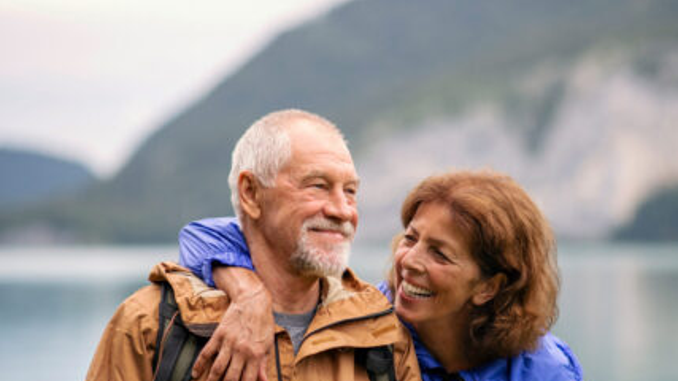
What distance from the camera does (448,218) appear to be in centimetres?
409

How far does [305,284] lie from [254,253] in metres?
0.24

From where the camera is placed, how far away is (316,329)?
11.7 feet

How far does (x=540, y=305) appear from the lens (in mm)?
4118

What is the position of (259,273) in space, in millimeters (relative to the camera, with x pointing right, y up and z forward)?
(-313, -329, 3881)

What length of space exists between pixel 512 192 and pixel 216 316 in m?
1.33

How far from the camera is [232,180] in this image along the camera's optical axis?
3971 millimetres

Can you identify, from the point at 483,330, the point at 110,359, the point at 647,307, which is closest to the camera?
the point at 110,359

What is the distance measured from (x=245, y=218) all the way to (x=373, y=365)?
2.62 ft

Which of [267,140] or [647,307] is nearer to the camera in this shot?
[267,140]

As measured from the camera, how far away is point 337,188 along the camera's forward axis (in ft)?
12.4

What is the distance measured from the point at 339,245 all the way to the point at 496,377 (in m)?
0.87

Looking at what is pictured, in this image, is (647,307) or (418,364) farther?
(647,307)

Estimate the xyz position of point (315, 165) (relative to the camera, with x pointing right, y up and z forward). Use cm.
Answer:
(-9, 9, 377)

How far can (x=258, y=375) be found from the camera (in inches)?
137

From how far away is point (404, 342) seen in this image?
3860 mm

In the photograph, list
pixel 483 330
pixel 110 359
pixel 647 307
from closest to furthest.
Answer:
pixel 110 359
pixel 483 330
pixel 647 307

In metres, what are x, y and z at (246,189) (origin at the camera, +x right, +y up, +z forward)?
(-0.36, 0.00, 3.87)

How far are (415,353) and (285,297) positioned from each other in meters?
0.59

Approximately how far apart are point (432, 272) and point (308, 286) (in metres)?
0.57

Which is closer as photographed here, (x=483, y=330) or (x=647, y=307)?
(x=483, y=330)

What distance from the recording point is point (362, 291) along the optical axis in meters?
3.84

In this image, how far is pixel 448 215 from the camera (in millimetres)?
4095
